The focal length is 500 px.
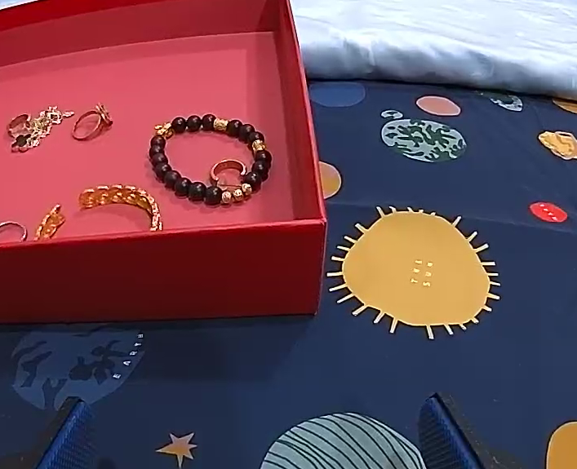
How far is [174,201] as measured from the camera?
225mm

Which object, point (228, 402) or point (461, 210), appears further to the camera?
point (461, 210)

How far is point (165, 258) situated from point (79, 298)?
0.128 feet

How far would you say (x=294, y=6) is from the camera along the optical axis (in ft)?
1.33

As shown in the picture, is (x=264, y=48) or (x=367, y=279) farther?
(x=264, y=48)

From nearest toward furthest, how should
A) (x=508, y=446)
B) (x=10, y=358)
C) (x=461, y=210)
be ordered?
(x=508, y=446) < (x=10, y=358) < (x=461, y=210)

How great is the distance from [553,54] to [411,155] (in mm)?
190

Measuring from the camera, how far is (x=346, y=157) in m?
0.27

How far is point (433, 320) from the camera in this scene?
178mm

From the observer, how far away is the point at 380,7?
41.0 centimetres

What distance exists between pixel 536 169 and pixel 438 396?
0.21 metres

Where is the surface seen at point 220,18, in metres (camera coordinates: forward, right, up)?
(0.330, -0.045, 0.152)

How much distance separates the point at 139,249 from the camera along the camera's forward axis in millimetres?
148

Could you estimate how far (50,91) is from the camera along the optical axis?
0.982 ft

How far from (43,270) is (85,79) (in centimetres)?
20.0

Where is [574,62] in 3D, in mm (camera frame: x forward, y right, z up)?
(339, 227, 140)

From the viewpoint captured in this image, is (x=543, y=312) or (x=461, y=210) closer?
(x=543, y=312)

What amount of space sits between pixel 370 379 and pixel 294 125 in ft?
0.41

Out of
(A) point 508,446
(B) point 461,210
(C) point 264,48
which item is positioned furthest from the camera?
(C) point 264,48

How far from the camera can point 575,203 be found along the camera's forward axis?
241 millimetres

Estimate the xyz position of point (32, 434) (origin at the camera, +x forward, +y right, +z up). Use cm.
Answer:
(14.0, -8.3, -6.4)

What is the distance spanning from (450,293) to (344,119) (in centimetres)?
15.1

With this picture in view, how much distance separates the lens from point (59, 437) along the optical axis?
89 mm
